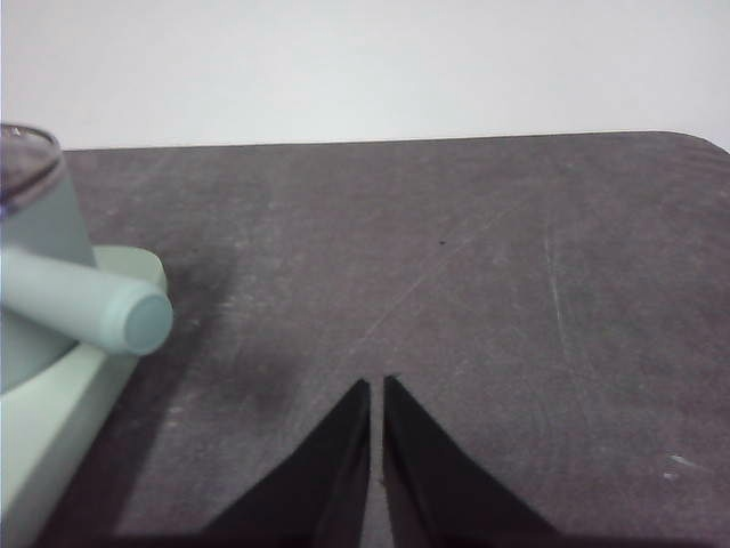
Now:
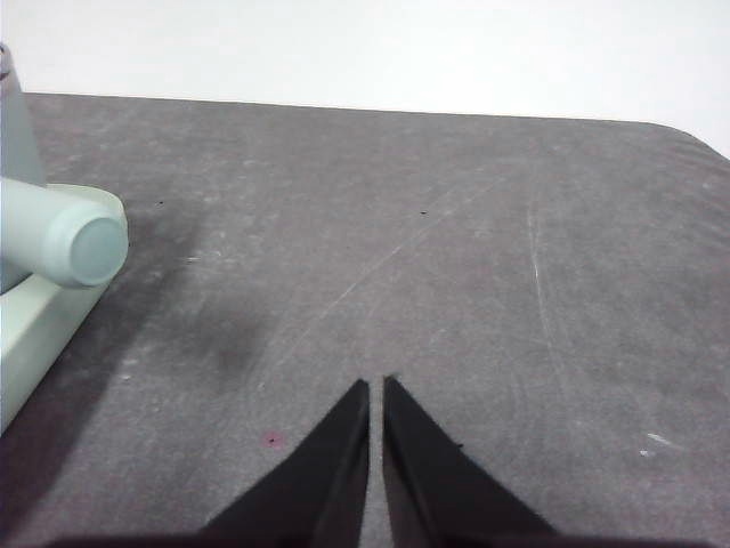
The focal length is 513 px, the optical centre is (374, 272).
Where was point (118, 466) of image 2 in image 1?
[171, 511]
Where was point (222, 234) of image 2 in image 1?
[253, 278]
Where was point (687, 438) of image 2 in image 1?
[710, 459]
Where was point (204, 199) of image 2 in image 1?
[235, 244]
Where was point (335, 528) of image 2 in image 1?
on the gripper
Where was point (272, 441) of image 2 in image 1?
hidden
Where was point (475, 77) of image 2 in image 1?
[485, 101]
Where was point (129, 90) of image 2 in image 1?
[158, 141]
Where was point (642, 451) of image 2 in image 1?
[666, 474]
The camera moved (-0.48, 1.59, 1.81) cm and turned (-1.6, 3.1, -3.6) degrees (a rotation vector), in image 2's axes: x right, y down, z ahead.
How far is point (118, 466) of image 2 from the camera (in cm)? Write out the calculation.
Match in image 1: (171, 511)
Lens distortion: small
Corrected for the turn = (171, 511) rotated by (1.6, -3.1, 3.6) degrees = (126, 485)
Parallax in y = 485 - 466 = 19 px
Pixels from centre = 485 - 272 = 213 px
Depth = (focal length · move down - pixels from centre · move ahead) / parallax = (513 · 1.59 - 213 · 1.81) / 19 = (815.67 - 385.53) / 19 = 430.14 / 19 = 22.6 cm
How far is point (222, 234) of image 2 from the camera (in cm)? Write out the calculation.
Match in image 1: (253, 278)
Lens distortion: small
Corrected for the turn = (253, 278) rotated by (1.6, -3.1, 3.6) degrees = (224, 255)
Parallax in y = 255 - 234 = 21 px
Pixels from centre = 255 - 272 = -17 px
Depth = (focal length · move down - pixels from centre · move ahead) / parallax = (513 · 1.59 - (-17) · 1.81) / 21 = (815.67 - (-30.77)) / 21 = 846.44 / 21 = 40.3 cm
